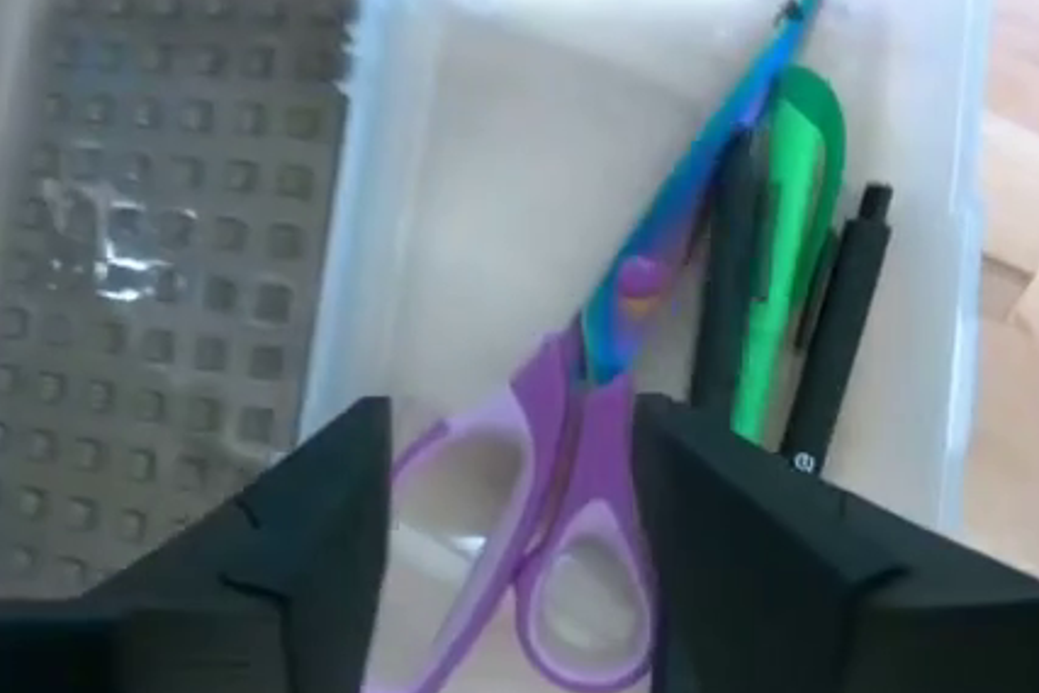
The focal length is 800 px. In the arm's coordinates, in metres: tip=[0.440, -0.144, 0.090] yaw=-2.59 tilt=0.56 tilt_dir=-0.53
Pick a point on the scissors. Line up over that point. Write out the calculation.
Scissors: pixel (592, 429)
Spot straight below the gripper: (599, 429)
Error right in the image ≈ -0.002 m
Error up in the image ≈ 0.000 m
Image right, in the arm's axes = (cos(yaw), sin(yaw)) = (cos(-2.59), sin(-2.59)) = (-0.852, -0.524)
Image up, in the arm's axes = (-sin(yaw), cos(yaw)) = (0.524, -0.852)
Move = error right · image right + error up · image up = -0.002 · (-0.852, -0.524) + 0.000 · (0.524, -0.852) = (0.002, 0.001) m
Target = tip + move = (0.440, -0.144) + (0.002, 0.001) = (0.442, -0.143) m
Distance to move = √(0.002² + 0.001²) = 0.002 m
Lined up before the move (within 0.02 m)? 0.002 < 0.02, so yes
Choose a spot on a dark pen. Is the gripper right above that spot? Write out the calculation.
Dark pen: pixel (845, 319)
Spot straight below the gripper: (599, 429)
Error right in the image ≈ 0.056 m
Error up in the image ≈ 0.026 m
Image right, in the arm's axes = (cos(yaw), sin(yaw)) = (cos(-2.59), sin(-2.59)) = (-0.852, -0.524)
Image up, in the arm's axes = (-sin(yaw), cos(yaw)) = (0.524, -0.852)
Move = error right · image right + error up · image up = 0.056 · (-0.852, -0.524) + 0.026 · (0.524, -0.852) = (-0.034, -0.051) m
Target = tip + move = (0.440, -0.144) + (-0.034, -0.051) = (0.406, -0.195) m
Distance to move = √((-0.034)² + (-0.051)²) = 0.061 m
Lined up (within 0.02 m)? 0.061 ≥ 0.02, so no
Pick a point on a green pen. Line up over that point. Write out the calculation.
Green pen: pixel (796, 234)
Spot straight below the gripper: (599, 429)
Error right in the image ≈ 0.045 m
Error up in the image ≈ 0.045 m
Image right, in the arm's axes = (cos(yaw), sin(yaw)) = (cos(-2.59), sin(-2.59)) = (-0.852, -0.524)
Image up, in the arm's axes = (-sin(yaw), cos(yaw)) = (0.524, -0.852)
Move = error right · image right + error up · image up = 0.045 · (-0.852, -0.524) + 0.045 · (0.524, -0.852) = (-0.015, -0.062) m
Target = tip + move = (0.440, -0.144) + (-0.015, -0.062) = (0.425, -0.206) m
Distance to move = √((-0.015)² + (-0.062)²) = 0.064 m
Lined up before the move (within 0.02 m)? 0.064 ≥ 0.02, so no
